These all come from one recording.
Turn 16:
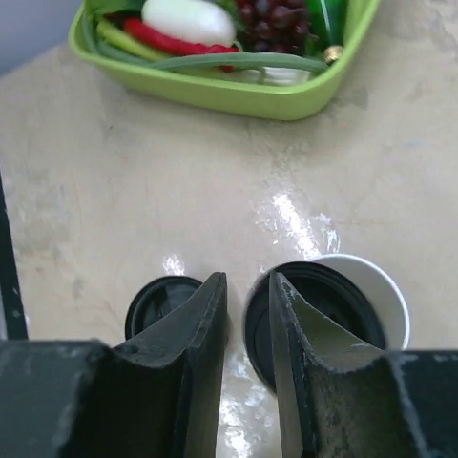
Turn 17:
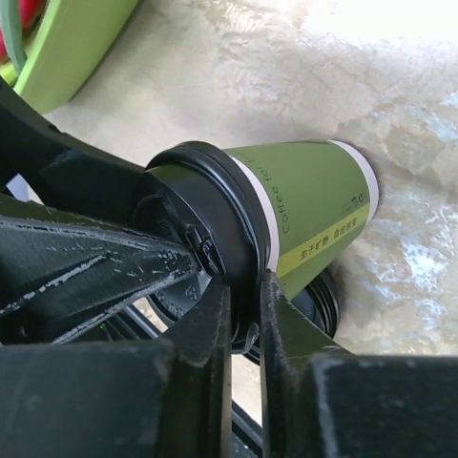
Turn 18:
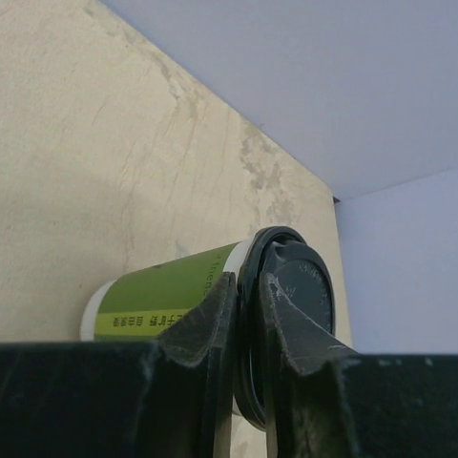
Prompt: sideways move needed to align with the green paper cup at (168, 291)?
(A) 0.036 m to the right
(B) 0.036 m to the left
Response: B

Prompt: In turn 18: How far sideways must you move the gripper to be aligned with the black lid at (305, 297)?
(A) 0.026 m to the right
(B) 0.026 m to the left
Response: A

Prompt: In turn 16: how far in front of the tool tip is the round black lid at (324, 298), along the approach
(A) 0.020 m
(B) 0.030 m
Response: B

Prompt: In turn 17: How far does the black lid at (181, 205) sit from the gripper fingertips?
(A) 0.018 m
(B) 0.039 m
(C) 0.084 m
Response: B

